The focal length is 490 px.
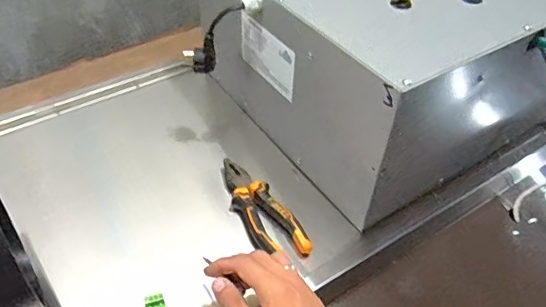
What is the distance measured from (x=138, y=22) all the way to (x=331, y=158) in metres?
0.87

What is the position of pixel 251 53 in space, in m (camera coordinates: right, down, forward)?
(-0.028, -0.133, 0.650)

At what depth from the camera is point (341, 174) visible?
0.59 m

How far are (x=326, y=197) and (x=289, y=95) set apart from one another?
0.14 metres

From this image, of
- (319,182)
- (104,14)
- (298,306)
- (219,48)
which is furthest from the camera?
(104,14)

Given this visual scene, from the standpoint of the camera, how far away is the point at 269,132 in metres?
0.70

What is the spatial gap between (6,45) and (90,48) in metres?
0.19

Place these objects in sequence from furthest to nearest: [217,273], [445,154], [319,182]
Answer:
[445,154] > [319,182] > [217,273]

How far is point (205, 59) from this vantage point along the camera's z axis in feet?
2.01

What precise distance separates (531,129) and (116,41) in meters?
1.01

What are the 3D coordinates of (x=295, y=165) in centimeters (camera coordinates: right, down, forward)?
(3.1, 1.7, 67.1)

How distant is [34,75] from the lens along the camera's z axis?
1207 mm

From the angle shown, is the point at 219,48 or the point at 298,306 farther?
the point at 219,48

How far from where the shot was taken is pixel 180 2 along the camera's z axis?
4.247 ft

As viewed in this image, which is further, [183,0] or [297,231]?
[183,0]

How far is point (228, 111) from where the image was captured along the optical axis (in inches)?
30.78

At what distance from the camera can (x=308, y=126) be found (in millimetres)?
613

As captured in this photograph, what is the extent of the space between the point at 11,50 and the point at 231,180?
822mm

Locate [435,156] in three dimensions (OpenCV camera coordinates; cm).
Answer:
(26.8, 0.6, 80.0)

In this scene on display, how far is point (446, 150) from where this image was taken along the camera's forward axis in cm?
79.0

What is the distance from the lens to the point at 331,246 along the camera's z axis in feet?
2.26

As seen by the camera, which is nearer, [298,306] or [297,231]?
[298,306]

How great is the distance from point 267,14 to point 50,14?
0.81m
